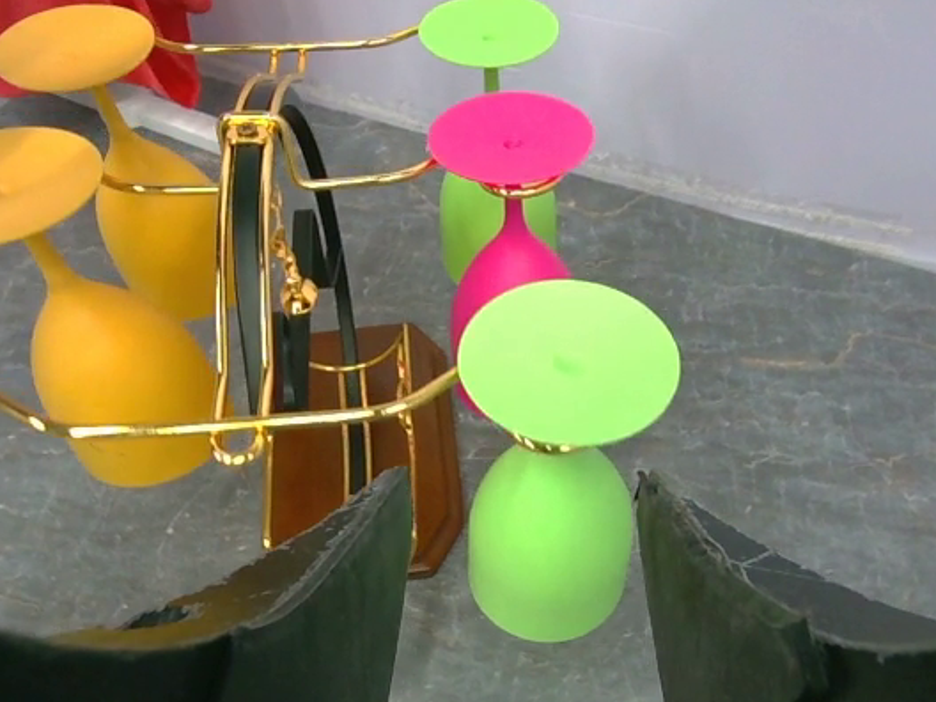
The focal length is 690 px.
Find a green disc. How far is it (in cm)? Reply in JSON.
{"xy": [564, 360], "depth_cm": 23.3}
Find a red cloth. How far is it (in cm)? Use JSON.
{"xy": [179, 85], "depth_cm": 61.8}
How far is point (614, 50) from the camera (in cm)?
57.9
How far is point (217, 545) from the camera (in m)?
0.482
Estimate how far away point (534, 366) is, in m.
0.231
